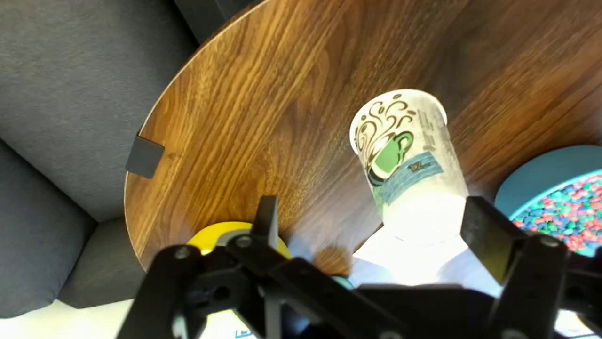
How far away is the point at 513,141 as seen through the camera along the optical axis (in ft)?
1.09

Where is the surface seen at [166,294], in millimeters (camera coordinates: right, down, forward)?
(-36, 32, 90)

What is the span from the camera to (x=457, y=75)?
11.36 inches

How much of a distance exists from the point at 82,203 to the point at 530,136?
58.06 inches

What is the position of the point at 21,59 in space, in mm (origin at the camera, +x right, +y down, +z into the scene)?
(-766, -303, 938)

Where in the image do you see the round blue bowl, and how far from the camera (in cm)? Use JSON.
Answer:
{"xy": [536, 176], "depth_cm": 31.5}

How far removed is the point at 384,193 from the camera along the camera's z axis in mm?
256

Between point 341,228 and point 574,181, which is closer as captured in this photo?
point 574,181

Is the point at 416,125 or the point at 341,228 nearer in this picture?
the point at 416,125

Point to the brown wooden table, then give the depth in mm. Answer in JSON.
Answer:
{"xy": [235, 127], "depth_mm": 326}

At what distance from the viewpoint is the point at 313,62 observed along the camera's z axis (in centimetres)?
28.2

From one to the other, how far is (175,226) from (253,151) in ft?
0.52

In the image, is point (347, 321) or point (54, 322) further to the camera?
point (54, 322)

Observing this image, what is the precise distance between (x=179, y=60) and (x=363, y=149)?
95.1cm

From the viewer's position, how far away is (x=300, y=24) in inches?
10.31

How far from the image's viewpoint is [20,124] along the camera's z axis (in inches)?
42.45

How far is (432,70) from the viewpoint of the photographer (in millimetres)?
286

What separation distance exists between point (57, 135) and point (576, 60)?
1310 mm

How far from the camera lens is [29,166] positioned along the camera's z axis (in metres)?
1.19

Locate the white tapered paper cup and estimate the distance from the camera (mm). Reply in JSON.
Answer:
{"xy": [410, 163], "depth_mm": 248}
